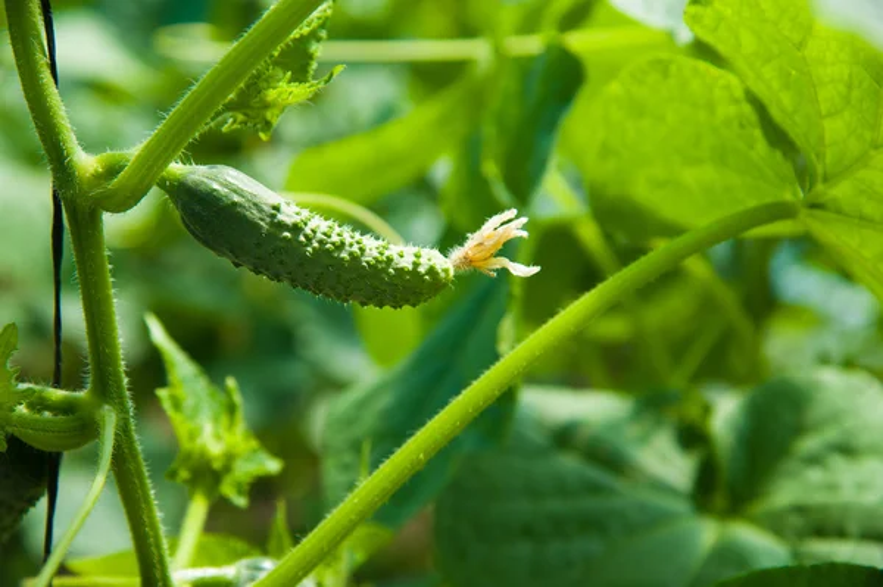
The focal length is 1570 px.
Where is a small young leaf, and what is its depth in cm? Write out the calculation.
Pixel: (208, 428)
Endpoints: (149, 315), (246, 505)
Size in pixels = sqrt((246 - 149)^2 + (505 - 315)^2) = 213 px
Actual size: about 4.7 cm
Distance = focal length * actual size / size in pixels = 1570 * 4.7 / 213 = 34.6 cm
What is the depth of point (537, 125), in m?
0.401
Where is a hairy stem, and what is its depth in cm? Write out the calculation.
Pixel: (192, 528)
Endpoints: (178, 568), (203, 492)
Size in pixels = sqrt((203 - 178)^2 + (568 - 492)^2) = 80 px
Actual size: about 1.7 cm
Distance = focal length * actual size / size in pixels = 1570 * 1.7 / 80 = 33.4 cm
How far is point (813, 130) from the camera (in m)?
0.323
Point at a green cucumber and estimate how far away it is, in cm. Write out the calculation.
Pixel: (324, 242)
Endpoints: (162, 189), (536, 271)
Size in pixels = sqrt((536 - 162)^2 + (271 - 189)^2) = 383 px
Actual size: about 6.8 cm
Distance = focal length * actual size / size in pixels = 1570 * 6.8 / 383 = 27.9 cm
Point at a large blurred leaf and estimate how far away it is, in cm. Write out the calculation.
Pixel: (414, 406)
Endpoints: (334, 503), (505, 289)
Size in pixels = sqrt((505 - 334)^2 + (503 - 289)^2) = 274 px
Actual size: about 7.2 cm
Distance = focal length * actual size / size in pixels = 1570 * 7.2 / 274 = 41.3 cm
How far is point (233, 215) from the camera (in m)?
0.275
